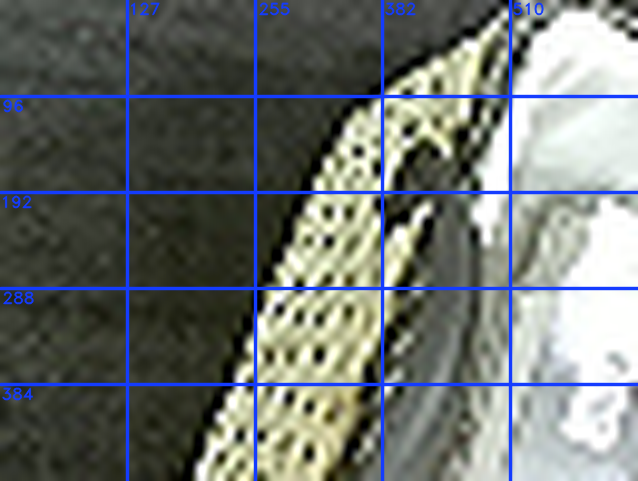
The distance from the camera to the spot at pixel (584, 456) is 0.30 meters.
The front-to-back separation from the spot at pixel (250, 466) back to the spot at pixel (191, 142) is 0.09 meters.
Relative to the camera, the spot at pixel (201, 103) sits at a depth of 0.42 meters.
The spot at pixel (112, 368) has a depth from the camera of 0.40 meters.
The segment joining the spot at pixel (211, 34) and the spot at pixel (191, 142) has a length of 0.05 meters.
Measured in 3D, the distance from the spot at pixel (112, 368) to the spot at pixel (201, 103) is 0.13 meters.
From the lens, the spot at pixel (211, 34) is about 0.43 meters away.
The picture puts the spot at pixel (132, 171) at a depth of 0.41 meters.
